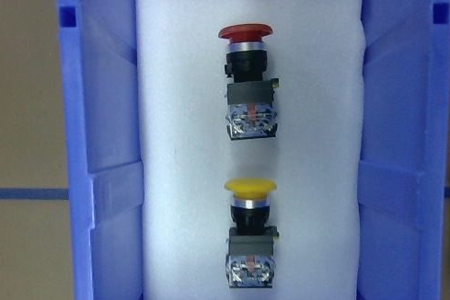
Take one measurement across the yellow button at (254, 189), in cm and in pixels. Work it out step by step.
Physical size ≈ 3.6 cm
Opposite edges: (226, 189), (275, 189)
Size in pixels = 275 − 226 = 49 px
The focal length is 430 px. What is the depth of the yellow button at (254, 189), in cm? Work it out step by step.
Distance from the camera = focal length × physical size ÷ size in pixels = 430 × 3.6 ÷ 49 = 31.6 cm
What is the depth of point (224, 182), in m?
0.33
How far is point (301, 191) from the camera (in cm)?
33.1
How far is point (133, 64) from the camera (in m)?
0.31
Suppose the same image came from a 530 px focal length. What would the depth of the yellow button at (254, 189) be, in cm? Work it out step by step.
Distance from the camera = focal length × physical size ÷ size in pixels = 530 × 3.6 ÷ 49 = 38.9 cm
